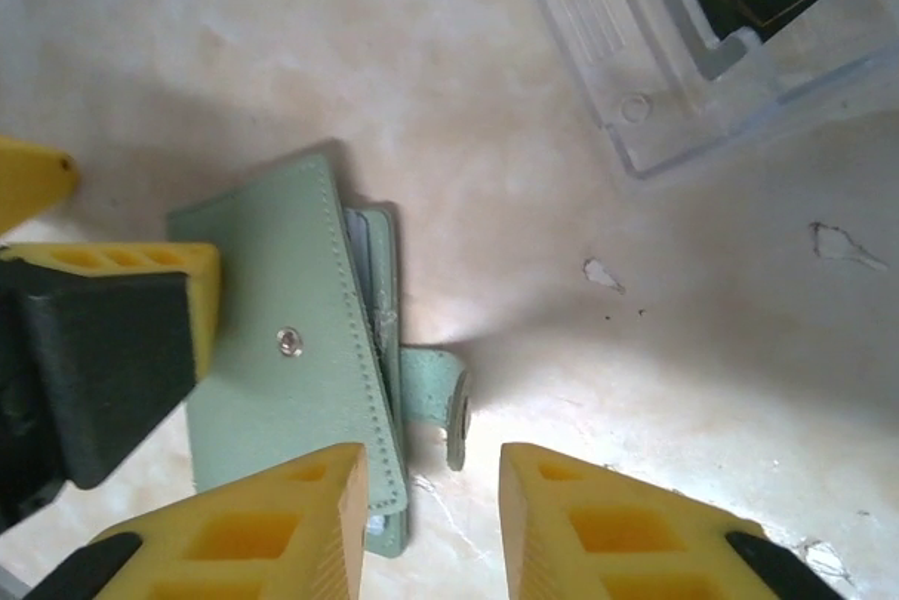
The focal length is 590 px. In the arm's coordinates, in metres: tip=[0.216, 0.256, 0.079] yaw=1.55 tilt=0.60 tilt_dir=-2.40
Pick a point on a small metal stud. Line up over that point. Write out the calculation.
Small metal stud: pixel (292, 344)
Going straight down, the gripper lands at: (541, 374)
Error right in the image ~ -0.071 m
Error up in the image ~ 0.005 m
Image right, in the arm's axes = (cos(yaw), sin(yaw)) = (cos(1.55), sin(1.55)) = (0.021, 1.000)
Image up, in the arm's axes = (-sin(yaw), cos(yaw)) = (-1.000, 0.021)
Move = error right * image right + error up * image up = -0.071 * (0.021, 1.000) + 0.005 * (-1.000, 0.021) = (-0.006, -0.071) m
Goal = tip + move = (0.216, 0.256) + (-0.006, -0.071) = (0.210, 0.185) m
Distance to move = sqrt((-0.006)**2 + (-0.071)**2) = 0.071 m
Already lined up (within 0.02 m)? 0.071 >= 0.02, so no
